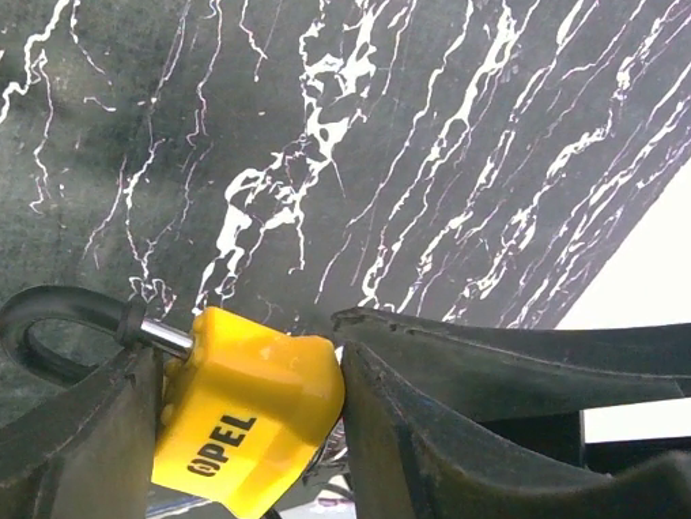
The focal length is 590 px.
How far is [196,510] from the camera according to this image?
45.6cm

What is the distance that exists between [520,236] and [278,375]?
42.1 cm

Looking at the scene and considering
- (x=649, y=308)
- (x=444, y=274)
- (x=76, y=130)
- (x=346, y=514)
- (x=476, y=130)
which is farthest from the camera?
(x=649, y=308)

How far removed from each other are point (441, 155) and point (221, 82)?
6.79 inches

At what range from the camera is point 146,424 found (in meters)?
0.112

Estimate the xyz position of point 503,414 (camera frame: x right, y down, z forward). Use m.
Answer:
(0.055, 0.055, 0.215)

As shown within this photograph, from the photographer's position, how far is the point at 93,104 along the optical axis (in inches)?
8.36

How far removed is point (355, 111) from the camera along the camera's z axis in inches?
12.01

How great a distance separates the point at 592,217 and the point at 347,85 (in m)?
0.377

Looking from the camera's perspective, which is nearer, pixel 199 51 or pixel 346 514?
pixel 199 51

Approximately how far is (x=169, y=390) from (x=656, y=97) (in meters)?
0.503

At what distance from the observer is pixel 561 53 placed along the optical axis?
0.390 metres

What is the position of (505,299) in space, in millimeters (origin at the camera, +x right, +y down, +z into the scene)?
(148, 38, 582)

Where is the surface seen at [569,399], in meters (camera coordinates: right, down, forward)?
(0.072, 0.046, 0.201)

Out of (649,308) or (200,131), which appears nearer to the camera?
(200,131)

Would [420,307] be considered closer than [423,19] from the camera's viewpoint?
No

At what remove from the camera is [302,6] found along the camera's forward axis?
248mm

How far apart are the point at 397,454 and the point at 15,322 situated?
94 millimetres

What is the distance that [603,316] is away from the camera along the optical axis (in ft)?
2.470

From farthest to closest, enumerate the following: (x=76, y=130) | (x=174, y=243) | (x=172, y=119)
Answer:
1. (x=174, y=243)
2. (x=172, y=119)
3. (x=76, y=130)

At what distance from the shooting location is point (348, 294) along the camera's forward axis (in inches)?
15.98

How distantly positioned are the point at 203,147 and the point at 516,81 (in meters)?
0.213

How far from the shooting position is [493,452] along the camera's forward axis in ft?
0.260
